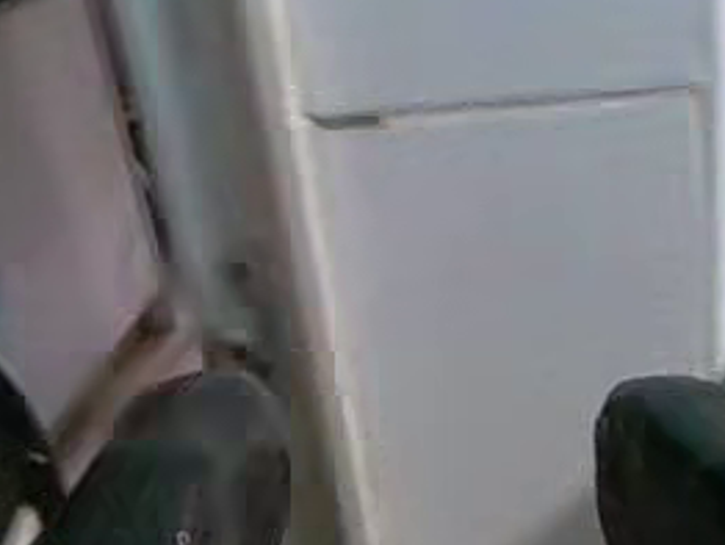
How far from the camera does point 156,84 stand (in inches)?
13.43

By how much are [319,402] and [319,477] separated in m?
0.032

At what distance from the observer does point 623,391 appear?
0.098m

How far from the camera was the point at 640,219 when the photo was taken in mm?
349

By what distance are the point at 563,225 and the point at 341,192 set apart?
7.1 cm

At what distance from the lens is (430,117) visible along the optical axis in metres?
0.345

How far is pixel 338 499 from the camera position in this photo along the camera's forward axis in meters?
0.403

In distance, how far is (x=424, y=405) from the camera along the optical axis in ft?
1.290

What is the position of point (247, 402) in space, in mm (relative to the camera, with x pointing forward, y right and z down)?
(93, -10, 11)

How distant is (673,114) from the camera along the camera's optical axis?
33.2 centimetres

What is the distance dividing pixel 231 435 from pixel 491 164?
0.894ft

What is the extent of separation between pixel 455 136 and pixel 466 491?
136 mm

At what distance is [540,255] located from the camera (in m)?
0.360

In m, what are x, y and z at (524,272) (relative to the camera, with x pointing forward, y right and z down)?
(0.364, 0.052, 0.001)

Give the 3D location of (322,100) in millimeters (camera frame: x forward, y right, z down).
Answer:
(347, -12, -52)

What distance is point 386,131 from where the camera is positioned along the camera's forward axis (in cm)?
34.9

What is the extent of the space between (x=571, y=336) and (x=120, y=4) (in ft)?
0.581
